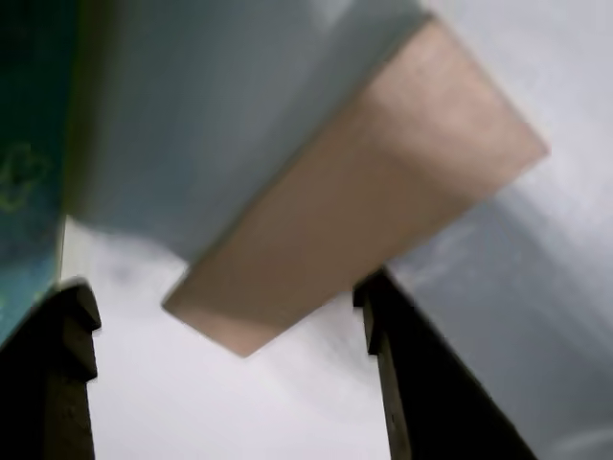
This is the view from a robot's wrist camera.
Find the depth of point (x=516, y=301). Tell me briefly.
Around 12.3 cm.

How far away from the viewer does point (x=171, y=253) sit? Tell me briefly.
It's roughly 13.4 cm from the lens.

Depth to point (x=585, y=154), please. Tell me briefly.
The camera is 10.8 cm from point (x=585, y=154).

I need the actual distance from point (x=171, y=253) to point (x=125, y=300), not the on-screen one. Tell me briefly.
Roughly 2.5 cm in a straight line.

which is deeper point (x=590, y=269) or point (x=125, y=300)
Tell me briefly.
Point (x=125, y=300), it's more distant.

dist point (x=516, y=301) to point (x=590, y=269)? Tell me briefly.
Roughly 2.1 cm in a straight line.

